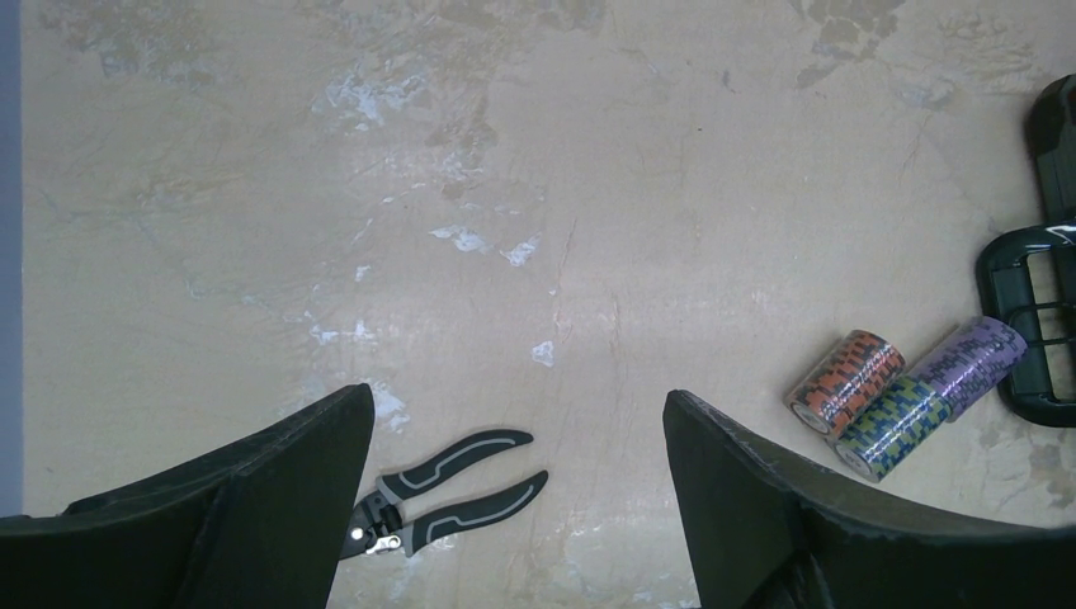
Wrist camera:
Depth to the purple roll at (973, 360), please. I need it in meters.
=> Its depth is about 0.355 m.
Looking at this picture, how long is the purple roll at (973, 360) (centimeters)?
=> That's around 6.6 cm.
